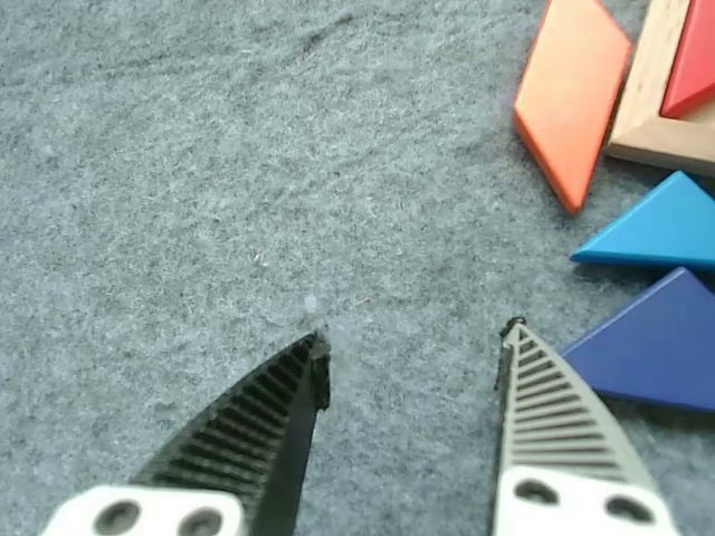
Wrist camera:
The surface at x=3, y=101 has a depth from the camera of 21.2 centimetres.
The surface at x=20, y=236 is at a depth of 19.6 centimetres.
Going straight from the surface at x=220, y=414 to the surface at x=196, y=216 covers 9.6 centimetres.
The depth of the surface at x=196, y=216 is 17.6 centimetres.
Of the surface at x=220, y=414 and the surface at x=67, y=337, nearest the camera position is the surface at x=220, y=414.
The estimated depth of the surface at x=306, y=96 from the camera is 17.3 centimetres.
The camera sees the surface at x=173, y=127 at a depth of 18.6 centimetres.
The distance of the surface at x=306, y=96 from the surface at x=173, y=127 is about 5.2 centimetres.
